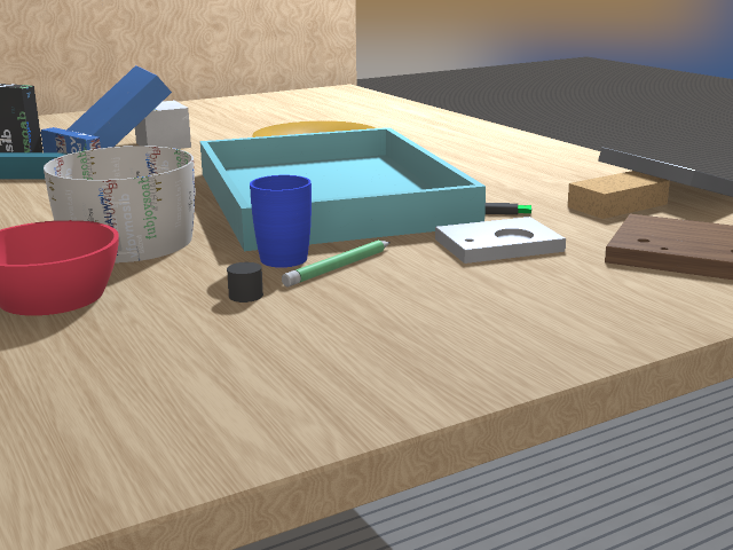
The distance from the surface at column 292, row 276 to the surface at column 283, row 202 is 0.059 meters.
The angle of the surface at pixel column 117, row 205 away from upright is 3 deg.
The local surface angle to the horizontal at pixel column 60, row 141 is 89 deg.
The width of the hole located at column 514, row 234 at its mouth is 0.032 meters.
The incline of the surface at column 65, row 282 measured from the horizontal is 71 deg.
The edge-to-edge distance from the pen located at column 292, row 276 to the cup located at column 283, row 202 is 0.021 meters.
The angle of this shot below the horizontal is 20 deg.
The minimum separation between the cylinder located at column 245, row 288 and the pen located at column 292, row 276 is 0.018 meters.
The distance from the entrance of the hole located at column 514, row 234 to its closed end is 0.005 meters.
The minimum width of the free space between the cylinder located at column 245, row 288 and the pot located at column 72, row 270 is 0.079 meters.
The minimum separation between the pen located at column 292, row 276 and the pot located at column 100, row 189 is 0.118 meters.
